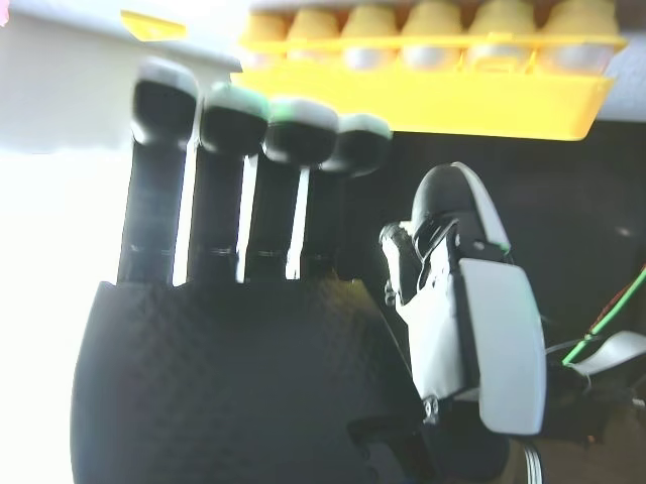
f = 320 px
[request] Could you estimate how far point column 125, row 139 is from the camera?
[reply] 14.3 inches
[request] Give me the range from the camera to point column 25, row 57.
[reply] 11.1 inches
[request] Is point column 5, row 61 less than 7.7 inches from the camera?
[reply] no
[request] How far off is point column 172, row 23 from whoever took this picture?
[reply] 10.8 inches
[request] How far back from the lens is point column 90, row 204?
[reply] 13.6 inches
